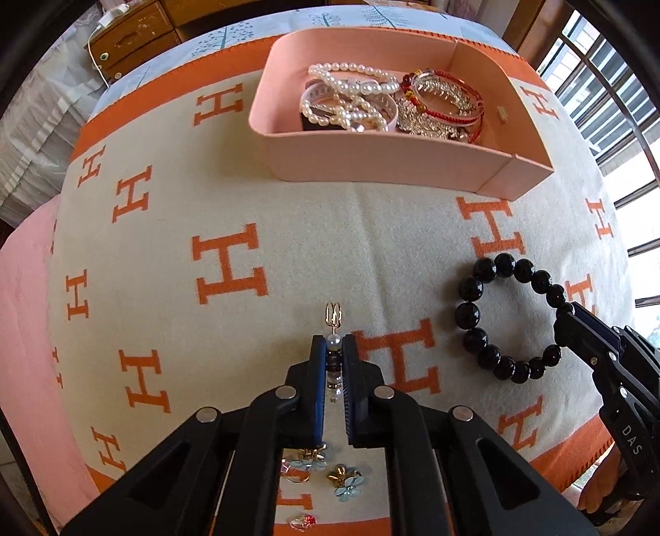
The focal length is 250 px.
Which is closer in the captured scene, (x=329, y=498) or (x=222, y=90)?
(x=329, y=498)

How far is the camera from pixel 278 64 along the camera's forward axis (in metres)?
0.135

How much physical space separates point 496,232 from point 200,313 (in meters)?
0.206

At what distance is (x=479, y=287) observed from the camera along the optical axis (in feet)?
0.424

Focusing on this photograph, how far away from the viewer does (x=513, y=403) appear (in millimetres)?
129

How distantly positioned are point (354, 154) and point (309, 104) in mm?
60

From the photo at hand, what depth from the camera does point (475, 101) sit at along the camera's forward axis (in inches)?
5.36

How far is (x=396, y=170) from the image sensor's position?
5.27 inches

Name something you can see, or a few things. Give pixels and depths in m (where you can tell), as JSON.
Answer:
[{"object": "blanket", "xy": [165, 231], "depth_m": 0.156}, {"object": "pearl pin", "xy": [333, 326]}]

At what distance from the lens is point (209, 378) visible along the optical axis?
0.141 metres

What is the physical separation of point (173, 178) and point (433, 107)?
210 mm

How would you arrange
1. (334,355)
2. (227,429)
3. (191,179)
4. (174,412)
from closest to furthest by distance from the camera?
(227,429) → (334,355) → (174,412) → (191,179)

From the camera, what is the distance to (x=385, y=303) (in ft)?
0.470

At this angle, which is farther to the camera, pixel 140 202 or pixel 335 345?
pixel 140 202

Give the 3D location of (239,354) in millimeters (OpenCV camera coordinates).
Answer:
(-54, 45, 142)

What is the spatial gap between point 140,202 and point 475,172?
0.801 feet

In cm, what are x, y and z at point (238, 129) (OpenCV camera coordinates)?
(-7.1, -11.8, 16.5)

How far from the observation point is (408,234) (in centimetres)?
14.8
